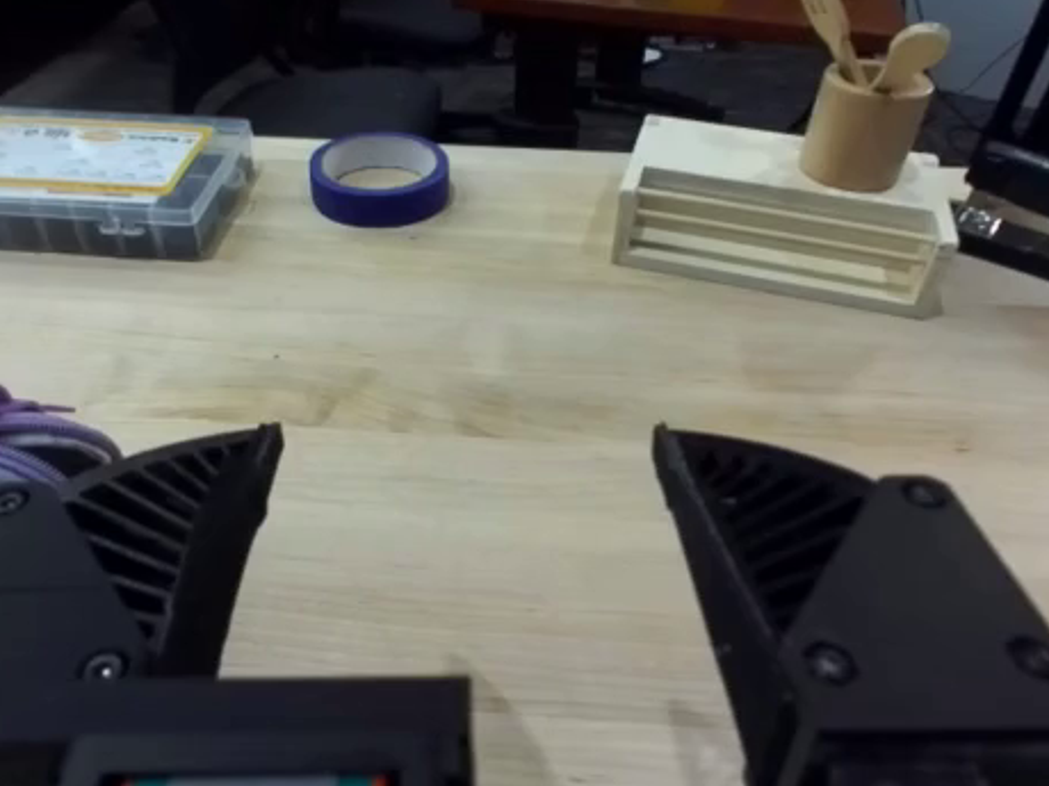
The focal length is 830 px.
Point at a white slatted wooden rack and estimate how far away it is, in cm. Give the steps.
Pixel: (785, 210)
Edge pixels: (619, 187), (954, 242)
Size in pixels = √((954 - 619)² + (242 - 187)²) = 339 px
Actual size ≈ 18.3 cm
Distance from the camera = focal length · actual size / size in pixels = 830 · 18.3 / 339 = 44.8 cm
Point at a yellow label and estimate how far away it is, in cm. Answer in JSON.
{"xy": [74, 183], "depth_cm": 51.3}
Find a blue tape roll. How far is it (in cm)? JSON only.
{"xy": [381, 178], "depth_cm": 58.9}
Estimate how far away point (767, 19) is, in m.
1.264
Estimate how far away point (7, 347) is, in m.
0.448
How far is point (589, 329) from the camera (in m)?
0.472
